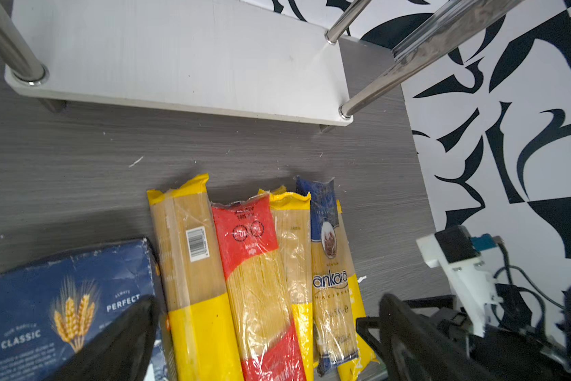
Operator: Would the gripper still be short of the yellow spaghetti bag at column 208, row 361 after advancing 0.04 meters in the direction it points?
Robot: Yes.
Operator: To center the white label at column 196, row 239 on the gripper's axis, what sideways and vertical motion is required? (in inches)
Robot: Left: 3.5 inches; down: 4.5 inches.
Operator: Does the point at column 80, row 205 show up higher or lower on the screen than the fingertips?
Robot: Higher.
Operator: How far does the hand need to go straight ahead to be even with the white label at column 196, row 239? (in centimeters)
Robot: 17.4 centimeters.
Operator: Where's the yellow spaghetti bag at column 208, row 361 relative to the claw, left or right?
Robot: Left.
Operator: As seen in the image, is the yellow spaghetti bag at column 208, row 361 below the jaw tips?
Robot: Yes.
